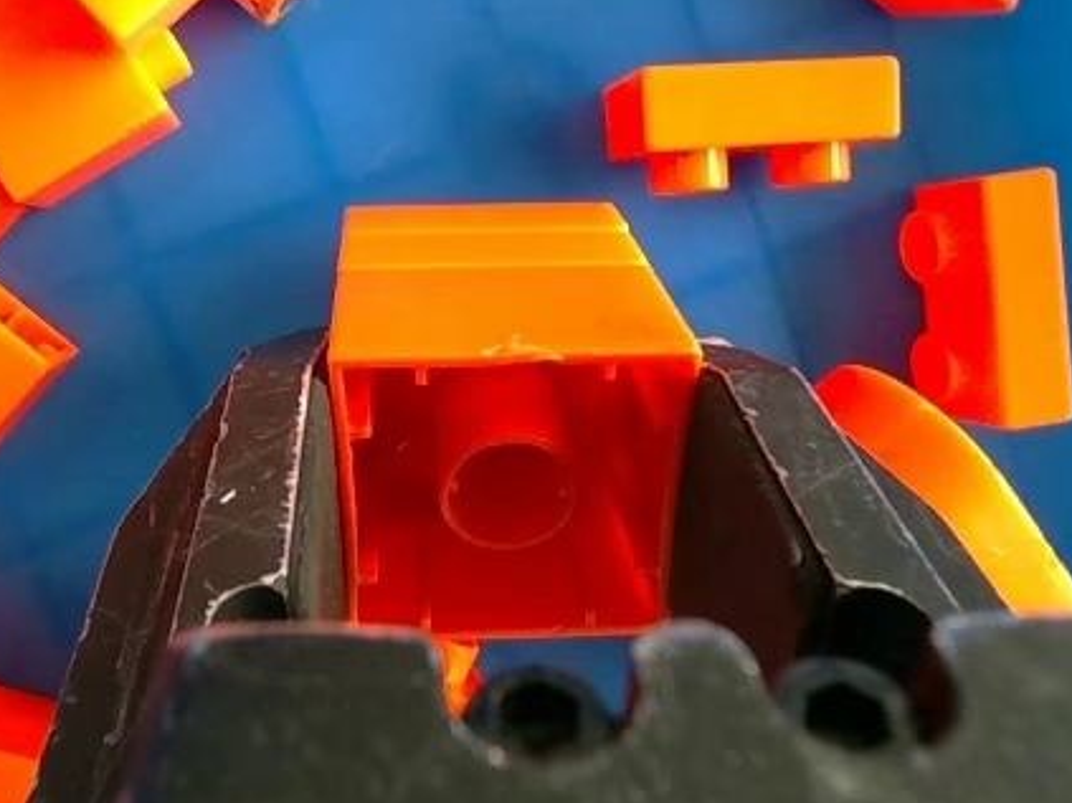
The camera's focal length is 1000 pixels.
How wide is the square orange brick near 508,381 from the gripper's point of view?
A: 57mm
B: 32mm
Answer: B
What is the depth value of the square orange brick near 508,381?
A: 92mm
B: 45mm
C: 11mm
D: 22mm
Answer: A
